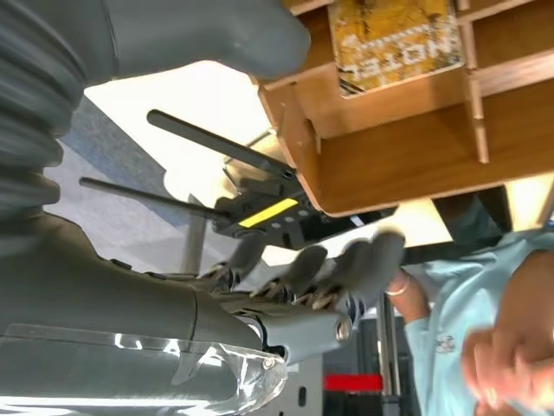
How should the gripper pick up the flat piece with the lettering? Gently, by its edges, without bending it.
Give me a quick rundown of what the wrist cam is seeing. A dark grey robot hand with jointed fingers reaches in from the left, near a wooden unit split into compartments. A yellow-orange piece with HOTEL lettering sits in the unit, and a black fixture with a yellow strip is below it. Someone in a light blue top is at the lower right.
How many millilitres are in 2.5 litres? 2500 mL
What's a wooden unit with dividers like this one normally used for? It's for storing and sorting small items in separate compartments.
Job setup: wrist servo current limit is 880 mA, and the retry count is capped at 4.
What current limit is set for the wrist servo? The wrist servo current limit is 880 mA.
How far from the camera would you say the yellow hotel key card at pixel column 389, row 39 is? 162 millimeters
